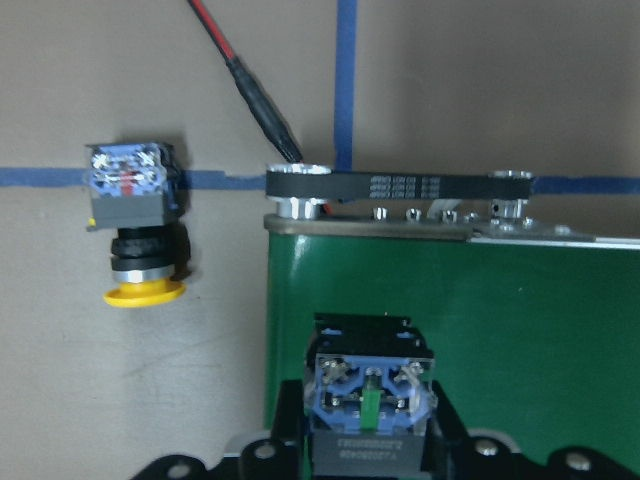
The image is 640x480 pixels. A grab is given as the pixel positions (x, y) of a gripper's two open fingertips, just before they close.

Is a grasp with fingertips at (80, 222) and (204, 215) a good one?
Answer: Yes

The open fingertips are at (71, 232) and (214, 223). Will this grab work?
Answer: Yes

